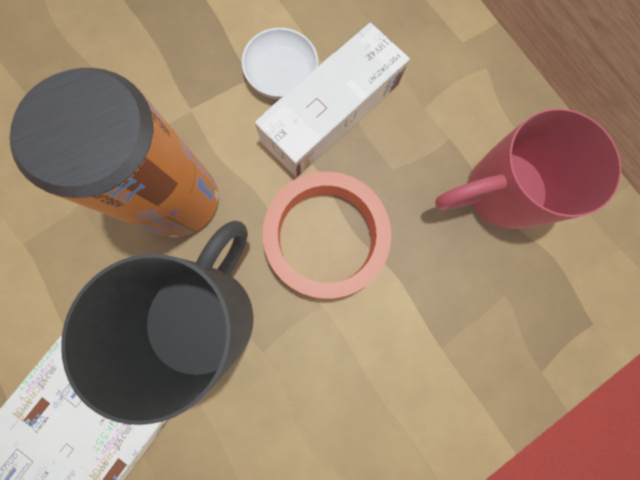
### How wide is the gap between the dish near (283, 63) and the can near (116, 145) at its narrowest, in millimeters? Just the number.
79

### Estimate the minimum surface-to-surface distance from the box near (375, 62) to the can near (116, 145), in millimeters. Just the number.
51

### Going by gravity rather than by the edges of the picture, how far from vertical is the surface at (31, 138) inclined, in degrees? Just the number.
90

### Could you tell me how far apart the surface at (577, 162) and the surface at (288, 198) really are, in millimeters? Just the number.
224

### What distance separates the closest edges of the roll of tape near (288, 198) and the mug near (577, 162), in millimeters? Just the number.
36

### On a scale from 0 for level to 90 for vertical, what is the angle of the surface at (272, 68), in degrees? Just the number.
0

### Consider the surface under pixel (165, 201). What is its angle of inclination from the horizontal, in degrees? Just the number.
90

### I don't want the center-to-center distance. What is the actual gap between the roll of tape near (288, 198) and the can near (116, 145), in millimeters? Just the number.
44

